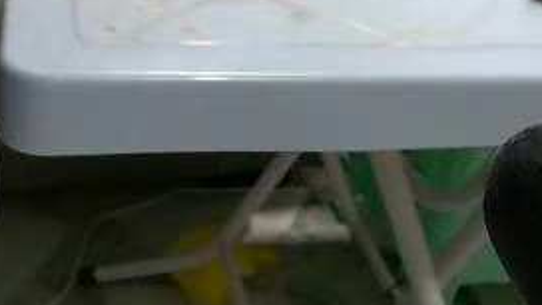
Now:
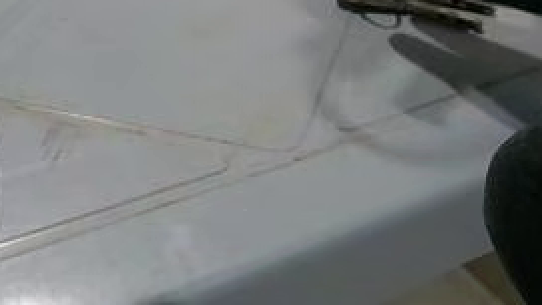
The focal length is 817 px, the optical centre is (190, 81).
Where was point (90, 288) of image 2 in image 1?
[307, 65]
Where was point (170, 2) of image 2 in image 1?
out of view
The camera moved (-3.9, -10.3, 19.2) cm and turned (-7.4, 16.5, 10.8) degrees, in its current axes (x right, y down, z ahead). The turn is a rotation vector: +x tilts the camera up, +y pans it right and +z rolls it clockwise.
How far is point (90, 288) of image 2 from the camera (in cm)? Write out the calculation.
Same point in image 1: (307, 65)
Lens distortion: small
Corrected for the turn = (307, 65) rotated by (7.4, -16.5, -10.8) degrees = (56, -41)
Disparity in y = -41 - 288 = -329 px
Pixels from centre = -41 - 81 = -122 px
Depth = (focal length · move down - pixels from centre · move ahead) / disparity = (817 · (-10.3) - (-122) · 19.2) / (-329) = (-8415.1 - (-2342.4)) / (-329) = -6072.7 / (-329) = 18.5 cm
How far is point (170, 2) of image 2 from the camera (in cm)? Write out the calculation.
Same point in image 1: out of view, so can't triangulate
Estimated depth ≈ 29.2 cm
